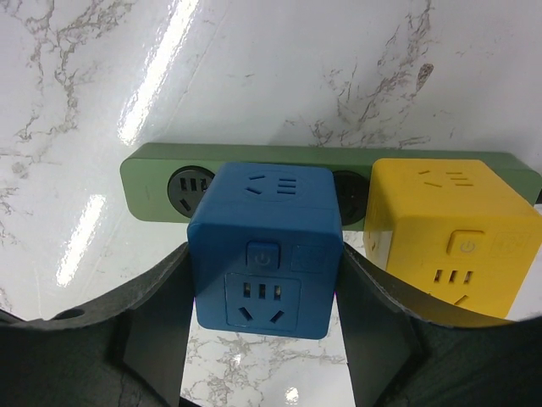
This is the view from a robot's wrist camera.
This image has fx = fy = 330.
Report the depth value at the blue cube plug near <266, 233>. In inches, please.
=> 4.9in
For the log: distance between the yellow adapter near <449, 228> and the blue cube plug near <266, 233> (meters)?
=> 0.074m
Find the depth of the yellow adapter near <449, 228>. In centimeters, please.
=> 13.3cm
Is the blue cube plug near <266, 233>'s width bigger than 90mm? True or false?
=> false
